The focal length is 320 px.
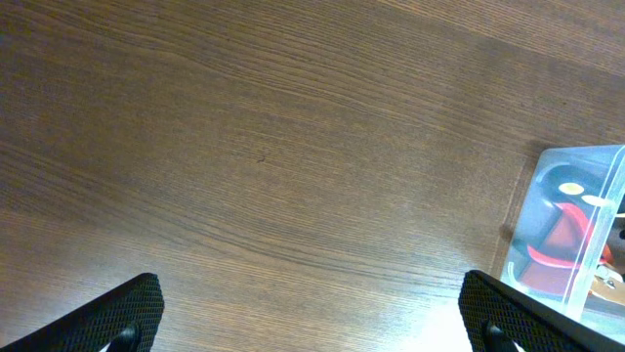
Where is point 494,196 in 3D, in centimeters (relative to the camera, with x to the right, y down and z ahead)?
(19.1, 2.0, 33.3)

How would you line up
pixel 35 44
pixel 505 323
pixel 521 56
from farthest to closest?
pixel 521 56, pixel 35 44, pixel 505 323

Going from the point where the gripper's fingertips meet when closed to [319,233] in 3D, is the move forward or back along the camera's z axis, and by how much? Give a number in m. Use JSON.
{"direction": "forward", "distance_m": 0.228}

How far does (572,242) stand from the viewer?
34.6 centimetres

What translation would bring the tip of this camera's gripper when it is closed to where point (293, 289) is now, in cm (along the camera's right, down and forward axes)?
(-2.0, 8.3, 23.2)

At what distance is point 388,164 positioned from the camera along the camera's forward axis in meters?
0.321

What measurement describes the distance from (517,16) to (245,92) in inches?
11.09

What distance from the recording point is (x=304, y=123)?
0.311 m

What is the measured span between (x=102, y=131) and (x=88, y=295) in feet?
0.536

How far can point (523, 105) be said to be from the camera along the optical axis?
32.5cm

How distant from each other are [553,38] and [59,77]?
1.586 ft

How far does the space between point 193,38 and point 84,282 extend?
0.260 m

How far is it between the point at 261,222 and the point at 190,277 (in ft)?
0.295

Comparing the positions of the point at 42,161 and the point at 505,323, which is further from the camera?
the point at 42,161

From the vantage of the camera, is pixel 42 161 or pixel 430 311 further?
pixel 430 311

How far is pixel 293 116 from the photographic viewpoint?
1.014 ft

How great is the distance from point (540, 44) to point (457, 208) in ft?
0.614

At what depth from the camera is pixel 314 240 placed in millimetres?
324

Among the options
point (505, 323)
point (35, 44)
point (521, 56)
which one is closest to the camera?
point (505, 323)

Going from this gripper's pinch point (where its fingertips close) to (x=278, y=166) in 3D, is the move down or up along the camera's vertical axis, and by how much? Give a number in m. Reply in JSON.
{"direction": "up", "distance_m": 0.044}

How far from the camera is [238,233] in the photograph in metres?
0.317

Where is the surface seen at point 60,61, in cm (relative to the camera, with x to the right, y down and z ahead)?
(-23.3, -10.6, 28.8)

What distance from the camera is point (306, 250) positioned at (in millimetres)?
324

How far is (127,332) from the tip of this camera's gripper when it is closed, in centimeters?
4.9

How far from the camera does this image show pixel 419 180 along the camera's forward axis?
32.5 centimetres

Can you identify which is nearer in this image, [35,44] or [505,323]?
[505,323]

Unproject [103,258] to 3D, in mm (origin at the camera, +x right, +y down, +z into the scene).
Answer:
(-208, 80, 309)
